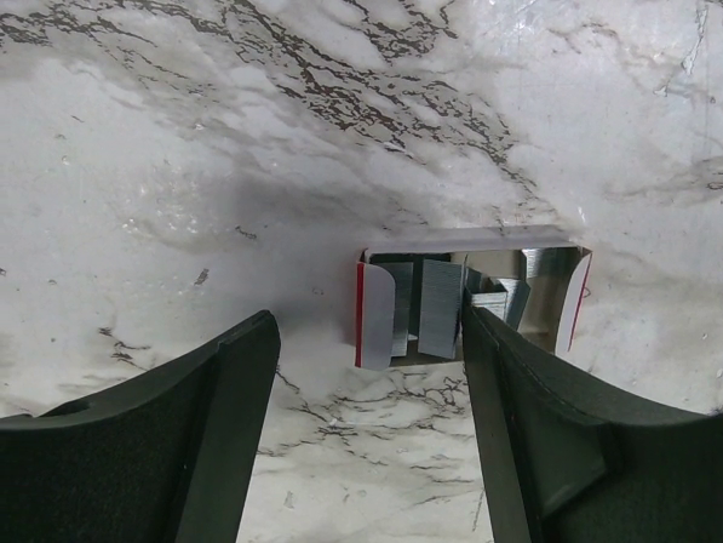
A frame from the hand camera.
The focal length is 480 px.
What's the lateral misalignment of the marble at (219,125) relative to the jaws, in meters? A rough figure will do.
0.04 meters to the left
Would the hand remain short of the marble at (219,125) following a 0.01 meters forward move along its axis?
Yes
